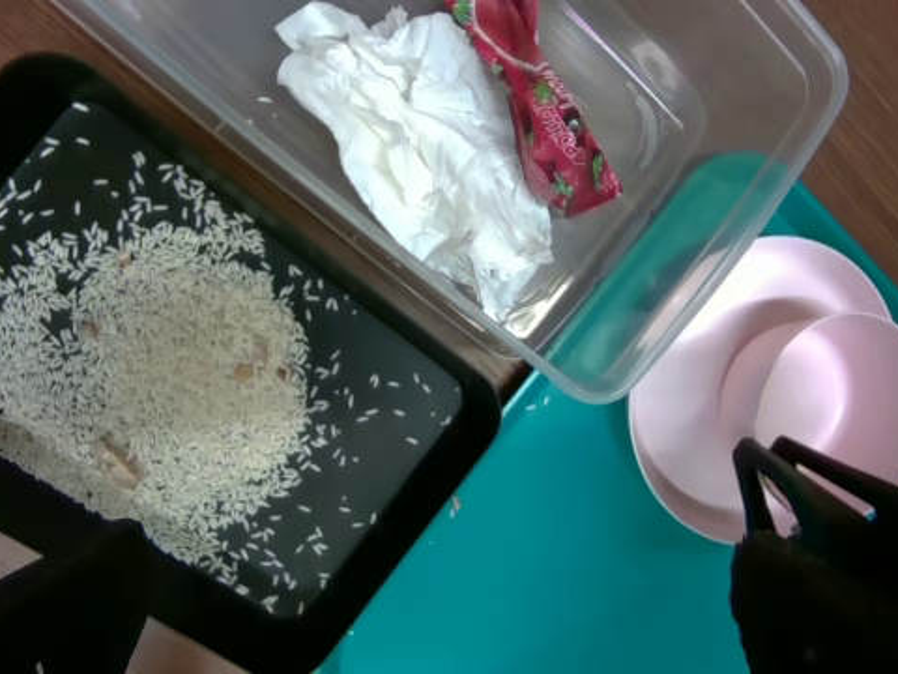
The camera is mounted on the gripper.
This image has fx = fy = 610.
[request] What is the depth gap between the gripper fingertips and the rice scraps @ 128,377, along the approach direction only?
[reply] around 19.3 cm
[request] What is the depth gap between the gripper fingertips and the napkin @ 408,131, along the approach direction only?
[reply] around 23.4 cm
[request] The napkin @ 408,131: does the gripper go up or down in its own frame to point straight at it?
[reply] up
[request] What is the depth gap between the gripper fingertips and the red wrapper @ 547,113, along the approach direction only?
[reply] around 22.7 cm
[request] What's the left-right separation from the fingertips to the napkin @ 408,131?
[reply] 1.8 cm left
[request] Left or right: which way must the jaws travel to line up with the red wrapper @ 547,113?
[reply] right
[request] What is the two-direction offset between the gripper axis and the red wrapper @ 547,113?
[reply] 4.7 cm right, 4.2 cm up
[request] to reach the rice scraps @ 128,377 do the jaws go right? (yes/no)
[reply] no
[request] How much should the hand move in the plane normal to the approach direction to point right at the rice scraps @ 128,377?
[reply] 16.0 cm left, 7.9 cm down
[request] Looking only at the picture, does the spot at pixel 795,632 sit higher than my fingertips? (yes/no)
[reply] no
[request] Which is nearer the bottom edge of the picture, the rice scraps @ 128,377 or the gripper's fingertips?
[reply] the gripper's fingertips
